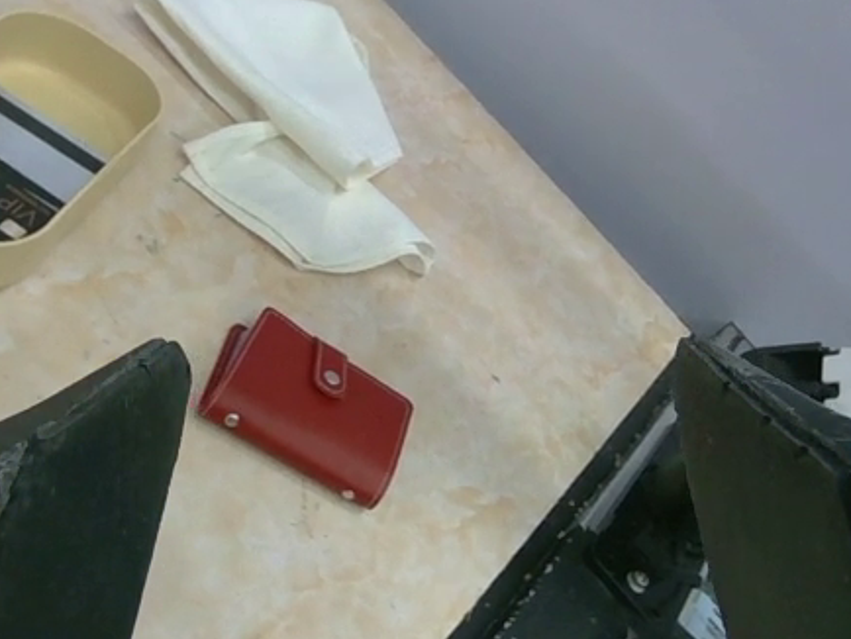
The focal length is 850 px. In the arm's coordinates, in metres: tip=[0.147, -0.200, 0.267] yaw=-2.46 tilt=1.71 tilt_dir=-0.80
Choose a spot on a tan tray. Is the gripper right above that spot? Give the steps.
Tan tray: pixel (30, 53)
Spot straight below the gripper: below the picture
Error right in the picture ≈ -0.134 m
Error up in the picture ≈ 0.357 m
Picture right, in the arm's axes = (cos(yaw), sin(yaw)) = (cos(-2.46), sin(-2.46)) = (-0.777, -0.630)
Picture up, in the arm's axes = (-sin(yaw), cos(yaw)) = (0.630, -0.777)
Move = error right × picture right + error up × picture up = -0.134 × (-0.777, -0.630) + 0.357 × (0.630, -0.777) = (0.329, -0.193) m
Goal = tip + move = (0.147, -0.200) + (0.329, -0.193) = (0.476, -0.393) m
Length of the move = √(0.329² + (-0.193)²) = 0.381 m
Lined up (within 0.02 m)? 0.381 ≥ 0.02, so no
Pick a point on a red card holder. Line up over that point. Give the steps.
Red card holder: pixel (289, 396)
Spot straight below the gripper: below the picture
Error right in the picture ≈ 0.064 m
Error up in the picture ≈ 0.189 m
Picture right, in the arm's axes = (cos(yaw), sin(yaw)) = (cos(-2.46), sin(-2.46)) = (-0.777, -0.630)
Picture up, in the arm's axes = (-sin(yaw), cos(yaw)) = (0.630, -0.777)
Move = error right × picture right + error up × picture up = 0.064 × (-0.777, -0.630) + 0.189 × (0.630, -0.777) = (0.069, -0.187) m
Goal = tip + move = (0.147, -0.200) + (0.069, -0.187) = (0.216, -0.387) m
Length of the move = √(0.069² + (-0.187)²) = 0.199 m
Lined up already (within 0.02 m)? 0.199 ≥ 0.02, so no
